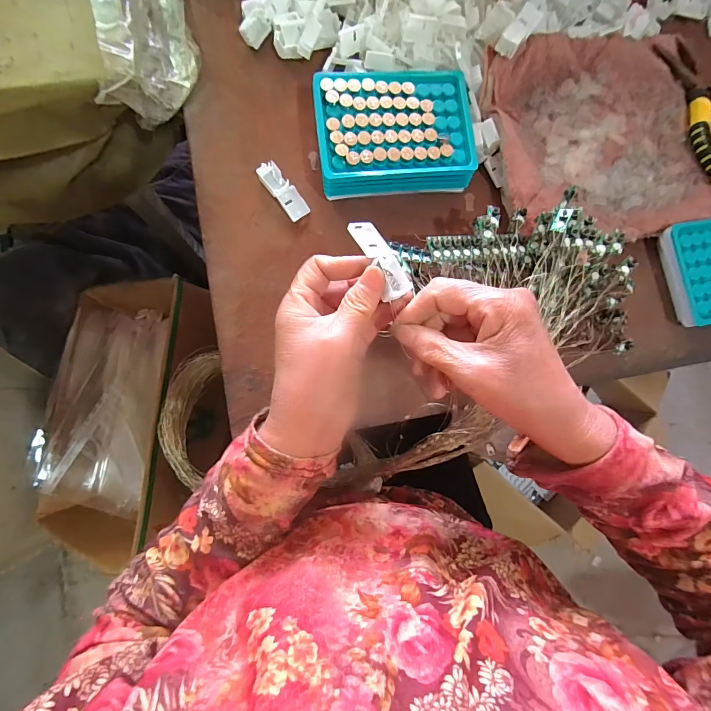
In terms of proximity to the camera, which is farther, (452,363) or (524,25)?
(524,25)

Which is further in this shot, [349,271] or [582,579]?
[582,579]

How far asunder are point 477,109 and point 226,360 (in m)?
0.324

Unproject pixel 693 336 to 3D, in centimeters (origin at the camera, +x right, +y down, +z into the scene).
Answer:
(31.9, -1.8, 35.1)

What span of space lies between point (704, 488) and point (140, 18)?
0.576 m

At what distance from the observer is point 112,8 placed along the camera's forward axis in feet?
1.004

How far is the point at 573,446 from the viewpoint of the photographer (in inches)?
8.20

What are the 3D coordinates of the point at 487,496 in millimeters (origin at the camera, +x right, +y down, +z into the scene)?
(431, 463, 1210)

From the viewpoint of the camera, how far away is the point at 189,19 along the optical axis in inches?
13.79

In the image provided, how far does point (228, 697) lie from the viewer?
165mm

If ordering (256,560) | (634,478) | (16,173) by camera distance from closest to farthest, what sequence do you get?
(634,478) → (256,560) → (16,173)

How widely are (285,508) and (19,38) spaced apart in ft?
1.409

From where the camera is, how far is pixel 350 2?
34.7cm

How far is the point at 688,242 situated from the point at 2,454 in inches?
37.71

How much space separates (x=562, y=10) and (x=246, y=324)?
17.35 inches

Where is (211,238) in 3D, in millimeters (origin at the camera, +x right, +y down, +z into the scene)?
(-129, -104, 325)

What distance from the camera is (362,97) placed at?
31.4 centimetres

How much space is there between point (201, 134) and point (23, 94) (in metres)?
0.132

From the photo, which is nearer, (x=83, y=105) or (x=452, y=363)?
(x=452, y=363)

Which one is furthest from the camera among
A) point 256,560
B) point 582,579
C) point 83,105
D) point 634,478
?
point 582,579

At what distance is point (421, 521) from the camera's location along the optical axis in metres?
0.293

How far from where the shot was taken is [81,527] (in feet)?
2.213

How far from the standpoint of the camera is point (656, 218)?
0.348 metres
